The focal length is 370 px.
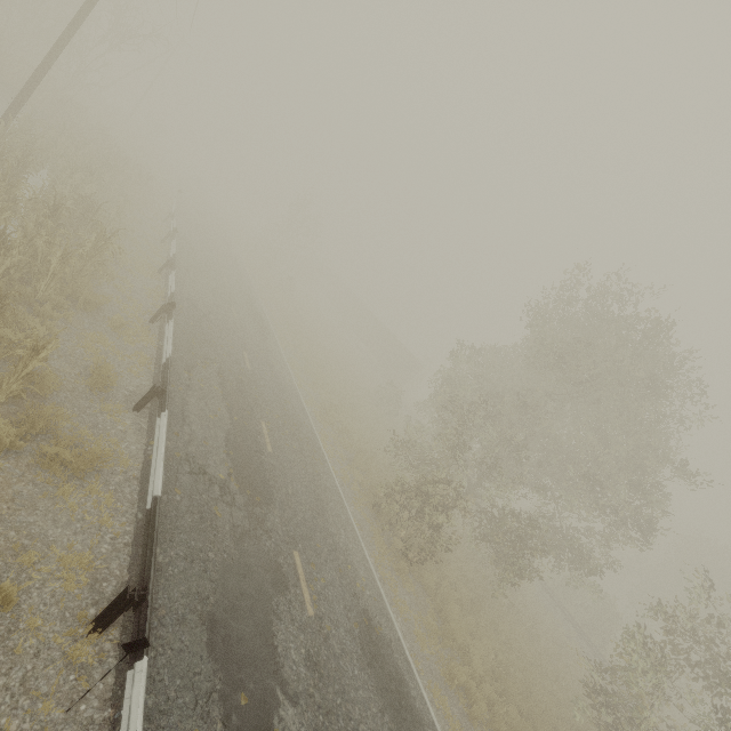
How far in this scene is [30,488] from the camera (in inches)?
229

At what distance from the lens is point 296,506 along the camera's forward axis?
10648 millimetres

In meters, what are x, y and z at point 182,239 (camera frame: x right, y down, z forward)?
(-11.93, -8.21, 23.78)

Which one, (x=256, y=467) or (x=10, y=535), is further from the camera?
(x=256, y=467)

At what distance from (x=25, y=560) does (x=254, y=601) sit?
12.4 feet

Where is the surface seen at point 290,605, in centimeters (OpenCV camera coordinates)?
(-158, 507, 770)

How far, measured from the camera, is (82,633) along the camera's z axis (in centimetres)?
493

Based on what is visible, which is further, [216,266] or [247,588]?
[216,266]

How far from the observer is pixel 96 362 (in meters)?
9.15

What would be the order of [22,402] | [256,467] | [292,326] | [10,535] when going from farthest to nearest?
[292,326]
[256,467]
[22,402]
[10,535]

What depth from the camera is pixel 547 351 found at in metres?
17.1

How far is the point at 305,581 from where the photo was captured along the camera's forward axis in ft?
28.1

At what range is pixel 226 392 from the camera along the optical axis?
12633 millimetres

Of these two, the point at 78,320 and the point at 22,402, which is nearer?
the point at 22,402

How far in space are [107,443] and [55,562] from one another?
8.91 ft

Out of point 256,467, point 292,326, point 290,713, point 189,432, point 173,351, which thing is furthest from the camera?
point 292,326

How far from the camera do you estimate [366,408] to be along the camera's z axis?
2828cm

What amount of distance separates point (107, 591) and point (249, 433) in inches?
248

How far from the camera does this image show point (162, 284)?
16.0 metres

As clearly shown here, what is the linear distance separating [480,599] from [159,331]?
1727cm
